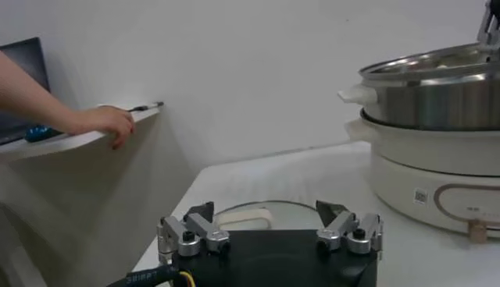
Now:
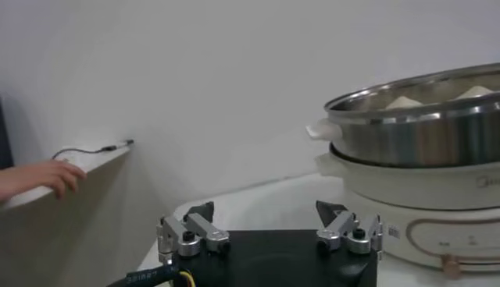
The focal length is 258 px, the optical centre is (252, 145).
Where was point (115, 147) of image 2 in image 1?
[146, 108]
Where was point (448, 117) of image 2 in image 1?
[493, 78]
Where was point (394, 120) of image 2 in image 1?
[434, 82]
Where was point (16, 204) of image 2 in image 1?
[67, 148]
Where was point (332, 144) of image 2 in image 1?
[364, 111]
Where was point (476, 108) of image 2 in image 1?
out of view
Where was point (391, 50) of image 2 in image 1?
[433, 19]
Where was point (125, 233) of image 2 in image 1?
[153, 191]
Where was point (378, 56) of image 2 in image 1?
[418, 26]
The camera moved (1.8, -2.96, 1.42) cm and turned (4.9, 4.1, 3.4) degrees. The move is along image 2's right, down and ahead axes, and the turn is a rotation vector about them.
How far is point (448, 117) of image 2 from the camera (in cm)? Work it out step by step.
Match in image 1: (493, 78)
Lens distortion: small
Without the rotation = (493, 78) rotated by (-4.9, -4.1, -3.4) degrees = (453, 92)
Parallax in y = 92 - 117 = -25 px
Pixels from centre = 92 - 145 = -53 px
Depth = (focal length * move down - pixels from centre * move ahead) / parallax = (258 * (-2.96) - (-53) * 1.42) / (-25) = (-763.68 - (-75.26)) / (-25) = -688.42 / (-25) = 27.5 cm
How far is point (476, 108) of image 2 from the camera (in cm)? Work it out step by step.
Match in image 1: out of view, so can't triangulate
Estimated depth ≈ 25.6 cm
